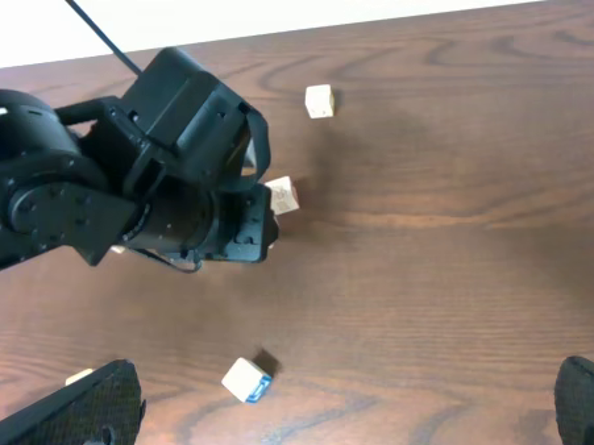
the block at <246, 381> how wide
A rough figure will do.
Approximately 4 cm.

